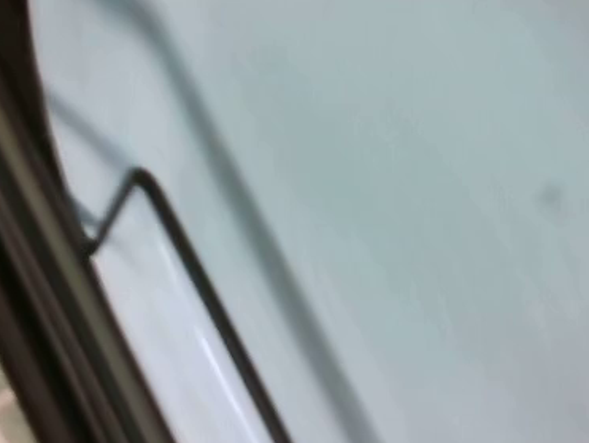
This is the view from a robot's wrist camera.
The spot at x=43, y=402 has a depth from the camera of 26.5 centimetres.
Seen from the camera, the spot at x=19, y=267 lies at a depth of 26.7 centimetres.
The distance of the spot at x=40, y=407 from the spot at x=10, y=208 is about 5.4 centimetres.
